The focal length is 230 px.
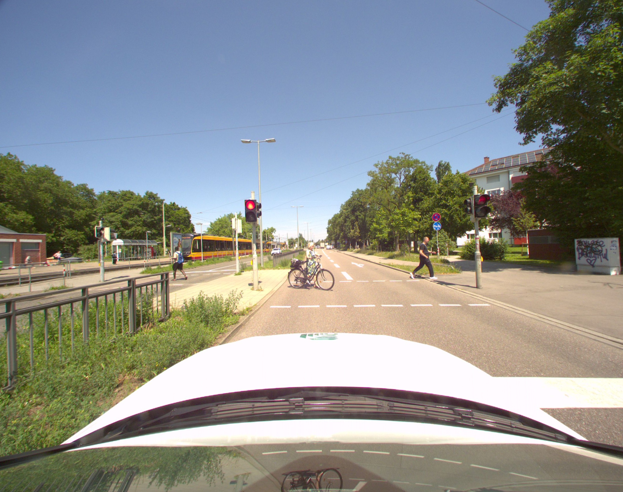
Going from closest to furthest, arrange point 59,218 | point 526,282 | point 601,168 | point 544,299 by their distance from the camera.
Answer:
point 544,299 < point 526,282 < point 601,168 < point 59,218

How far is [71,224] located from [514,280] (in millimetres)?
87893

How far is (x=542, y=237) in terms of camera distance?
18.1 meters

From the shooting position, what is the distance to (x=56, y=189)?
57449 millimetres

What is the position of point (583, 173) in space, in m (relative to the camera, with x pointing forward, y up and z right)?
(10.34, 3.13, 11.87)

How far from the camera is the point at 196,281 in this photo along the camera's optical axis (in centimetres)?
1151

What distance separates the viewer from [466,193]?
27.1 meters

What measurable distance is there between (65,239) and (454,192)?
84.8m

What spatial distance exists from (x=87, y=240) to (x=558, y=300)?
95.2 m

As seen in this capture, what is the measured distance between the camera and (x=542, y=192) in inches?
450

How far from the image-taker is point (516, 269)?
11.2 m

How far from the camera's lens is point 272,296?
23.4ft

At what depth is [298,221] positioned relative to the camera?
138ft

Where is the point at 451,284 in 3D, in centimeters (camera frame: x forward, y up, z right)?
(849, -144, 495)

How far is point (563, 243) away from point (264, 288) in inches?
584

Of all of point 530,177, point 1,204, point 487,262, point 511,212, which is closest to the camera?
point 530,177

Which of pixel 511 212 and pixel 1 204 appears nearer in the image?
pixel 511 212

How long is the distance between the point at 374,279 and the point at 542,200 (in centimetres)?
964

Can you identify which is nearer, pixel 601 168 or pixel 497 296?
pixel 497 296

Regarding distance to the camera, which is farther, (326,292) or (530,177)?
(530,177)

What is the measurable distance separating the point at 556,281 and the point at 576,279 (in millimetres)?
879

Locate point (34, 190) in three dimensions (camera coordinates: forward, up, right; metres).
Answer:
(45.26, 10.34, -54.57)

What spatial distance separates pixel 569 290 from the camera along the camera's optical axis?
6.59 m
